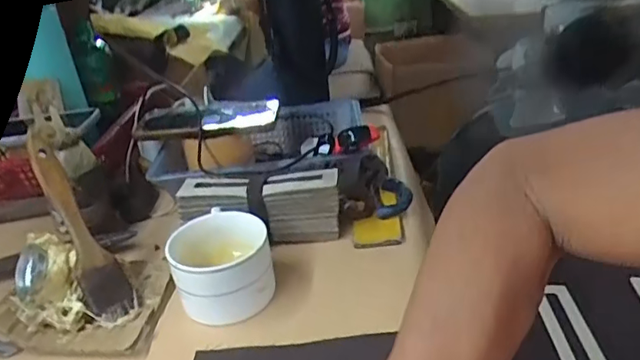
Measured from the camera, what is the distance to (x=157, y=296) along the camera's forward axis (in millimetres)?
472

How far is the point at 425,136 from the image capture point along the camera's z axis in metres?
1.01

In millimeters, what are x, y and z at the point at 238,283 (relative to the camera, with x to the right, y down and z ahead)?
(-66, 83, 428)

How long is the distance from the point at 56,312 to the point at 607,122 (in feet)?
1.40

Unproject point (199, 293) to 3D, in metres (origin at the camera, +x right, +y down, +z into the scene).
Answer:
(-0.099, 0.093, 0.434)

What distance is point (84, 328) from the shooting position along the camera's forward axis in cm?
44.4

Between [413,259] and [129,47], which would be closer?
[413,259]

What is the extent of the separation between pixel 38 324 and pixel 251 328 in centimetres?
17.7

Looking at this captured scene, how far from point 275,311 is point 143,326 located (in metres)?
0.11

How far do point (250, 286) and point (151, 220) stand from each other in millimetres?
221

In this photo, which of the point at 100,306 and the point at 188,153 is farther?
the point at 188,153

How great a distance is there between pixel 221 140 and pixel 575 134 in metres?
0.41

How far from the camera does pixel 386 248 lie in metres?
0.51

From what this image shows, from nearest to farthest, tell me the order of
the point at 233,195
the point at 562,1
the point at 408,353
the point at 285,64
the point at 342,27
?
the point at 408,353, the point at 233,195, the point at 285,64, the point at 562,1, the point at 342,27

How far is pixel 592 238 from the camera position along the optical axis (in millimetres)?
251

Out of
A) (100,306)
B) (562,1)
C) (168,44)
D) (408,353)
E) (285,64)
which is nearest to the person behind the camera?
(408,353)

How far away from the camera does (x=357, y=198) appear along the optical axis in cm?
57.6

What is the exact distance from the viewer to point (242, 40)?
2.02 metres

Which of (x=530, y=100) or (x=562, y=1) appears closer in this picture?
(x=530, y=100)

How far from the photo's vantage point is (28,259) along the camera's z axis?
1.490ft

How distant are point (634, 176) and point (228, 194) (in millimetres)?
361

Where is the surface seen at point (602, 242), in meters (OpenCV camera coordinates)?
(0.132, 0.029, 0.248)

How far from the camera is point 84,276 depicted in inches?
17.53
